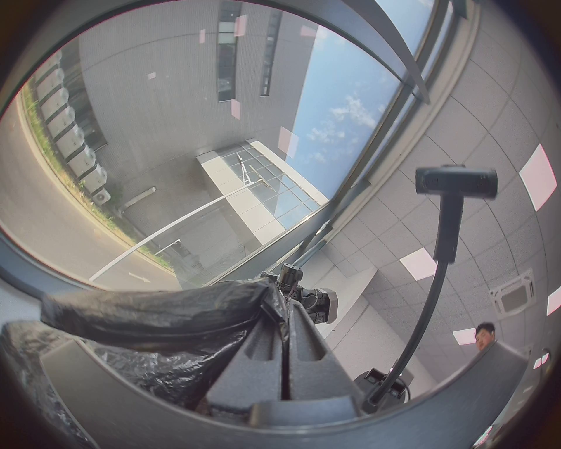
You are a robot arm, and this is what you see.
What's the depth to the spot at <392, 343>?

approx. 296.1 cm

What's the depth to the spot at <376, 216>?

approx. 236.7 cm

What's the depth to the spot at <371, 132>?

approx. 106.1 cm

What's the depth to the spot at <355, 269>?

approx. 344.5 cm

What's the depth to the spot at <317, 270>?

approx. 385.6 cm

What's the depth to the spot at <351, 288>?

approx. 295.8 cm

